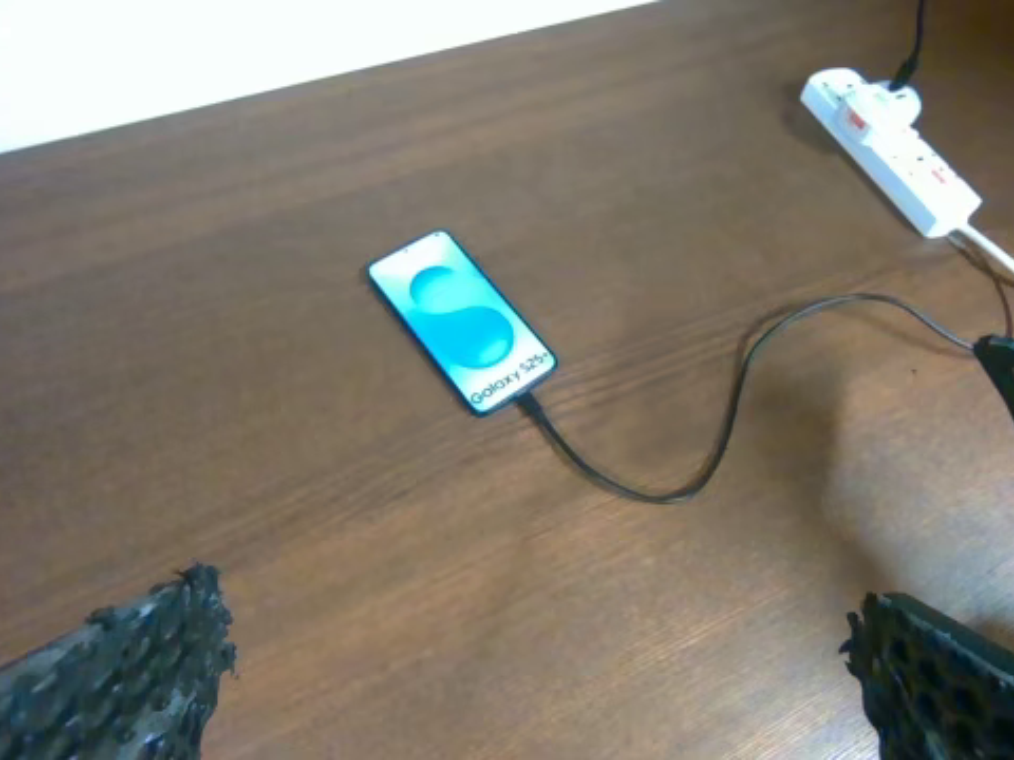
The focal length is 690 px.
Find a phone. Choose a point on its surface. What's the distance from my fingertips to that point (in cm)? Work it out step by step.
Where the fingertips would meet: at (546, 624), depth: about 9.5 cm
Phone: at (493, 357), depth: about 51.2 cm
Ahead = object depth - fingertip depth = 51.2 - 9.5 = 41.7 cm
Right of the fingertips: about -4.3 cm
Down from the fingertips: about -5.1 cm
Distance = sqrt(ahead^2 + right^2 + down^2) = sqrt(41.7^2 + (-4.3)^2 + (-5.1)^2) = 42.2 cm
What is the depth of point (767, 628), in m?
0.45
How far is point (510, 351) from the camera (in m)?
0.52
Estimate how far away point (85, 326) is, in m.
0.50
